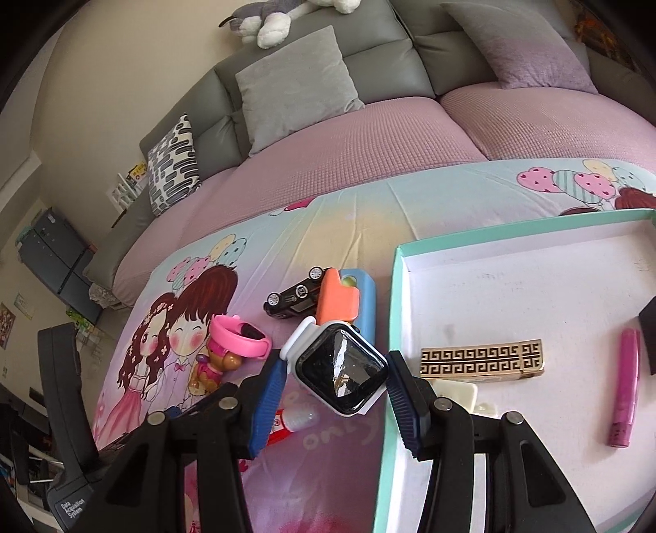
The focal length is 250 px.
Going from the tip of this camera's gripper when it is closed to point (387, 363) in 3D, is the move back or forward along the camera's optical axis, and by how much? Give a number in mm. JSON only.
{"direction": "back", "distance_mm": 18}

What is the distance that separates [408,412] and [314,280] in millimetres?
148

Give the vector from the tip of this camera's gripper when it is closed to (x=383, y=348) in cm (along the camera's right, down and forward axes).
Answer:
(3.7, 0.7, 5.1)

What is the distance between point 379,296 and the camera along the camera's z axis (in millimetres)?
209

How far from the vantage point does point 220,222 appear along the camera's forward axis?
0.518 metres

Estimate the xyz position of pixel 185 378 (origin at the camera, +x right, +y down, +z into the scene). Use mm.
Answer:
(-180, 109, 259)

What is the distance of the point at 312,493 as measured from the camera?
0.137 m

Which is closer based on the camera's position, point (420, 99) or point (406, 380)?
point (406, 380)

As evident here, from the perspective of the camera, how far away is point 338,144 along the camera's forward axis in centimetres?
47.1

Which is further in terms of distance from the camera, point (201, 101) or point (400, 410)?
point (201, 101)

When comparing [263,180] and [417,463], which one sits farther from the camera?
[263,180]

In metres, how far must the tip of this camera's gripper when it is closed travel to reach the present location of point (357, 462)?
0.082

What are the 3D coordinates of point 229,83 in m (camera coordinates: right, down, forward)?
(-0.465, -0.934, 0.784)

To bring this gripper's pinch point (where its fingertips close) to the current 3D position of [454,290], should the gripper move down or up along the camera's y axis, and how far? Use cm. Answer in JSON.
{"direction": "up", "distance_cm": 3.6}

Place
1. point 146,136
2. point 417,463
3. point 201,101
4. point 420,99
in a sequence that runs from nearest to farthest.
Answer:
point 417,463 < point 420,99 < point 201,101 < point 146,136

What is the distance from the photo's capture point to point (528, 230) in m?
0.149

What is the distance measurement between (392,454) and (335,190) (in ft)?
1.232

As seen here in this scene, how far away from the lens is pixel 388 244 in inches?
9.33

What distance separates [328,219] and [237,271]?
0.462ft

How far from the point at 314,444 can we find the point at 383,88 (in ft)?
2.945

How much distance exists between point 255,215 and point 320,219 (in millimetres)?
199

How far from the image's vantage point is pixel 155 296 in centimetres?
41.7

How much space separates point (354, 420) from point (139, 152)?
6.854ft

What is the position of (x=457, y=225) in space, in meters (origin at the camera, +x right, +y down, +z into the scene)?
(0.117, -0.060, 0.211)

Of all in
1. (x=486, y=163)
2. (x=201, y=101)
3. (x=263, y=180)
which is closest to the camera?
(x=486, y=163)

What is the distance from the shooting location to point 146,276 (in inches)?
29.64

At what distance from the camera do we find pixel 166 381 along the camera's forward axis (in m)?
0.273
